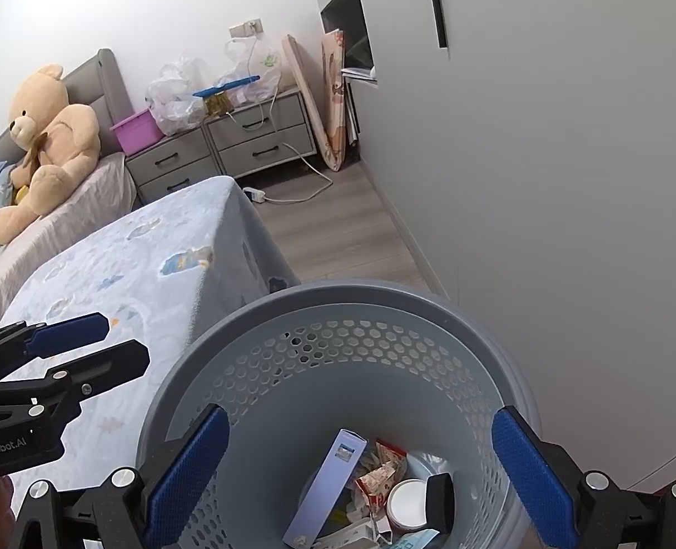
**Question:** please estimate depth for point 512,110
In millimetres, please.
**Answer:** 311 millimetres

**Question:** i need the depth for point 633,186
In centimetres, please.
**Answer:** 17.7 centimetres

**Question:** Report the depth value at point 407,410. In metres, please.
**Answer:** 0.319 metres

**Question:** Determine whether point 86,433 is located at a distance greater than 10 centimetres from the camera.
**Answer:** yes

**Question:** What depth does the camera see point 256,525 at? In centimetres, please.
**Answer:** 26.2 centimetres

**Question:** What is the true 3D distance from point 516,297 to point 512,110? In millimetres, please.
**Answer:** 247 millimetres

